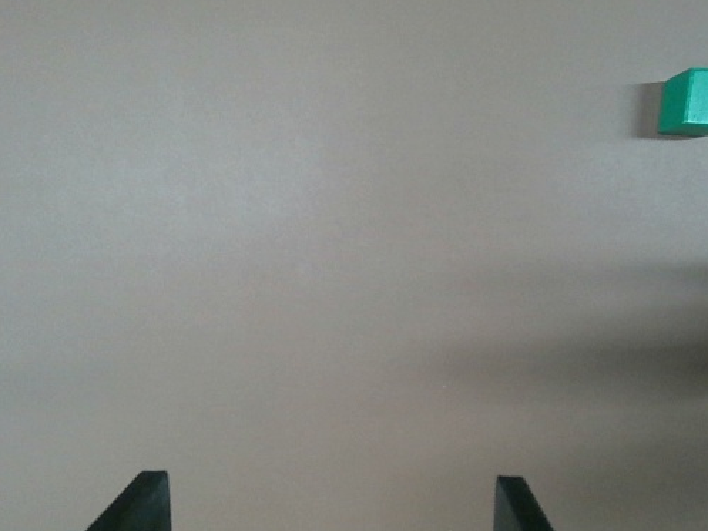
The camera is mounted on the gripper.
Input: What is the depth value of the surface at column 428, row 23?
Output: 21.5 inches
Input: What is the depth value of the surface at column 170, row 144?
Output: 22.5 inches
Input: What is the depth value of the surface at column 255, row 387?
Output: 23.0 inches
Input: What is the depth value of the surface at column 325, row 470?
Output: 23.0 inches
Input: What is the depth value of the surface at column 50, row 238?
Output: 23.0 inches
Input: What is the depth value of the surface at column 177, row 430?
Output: 23.3 inches
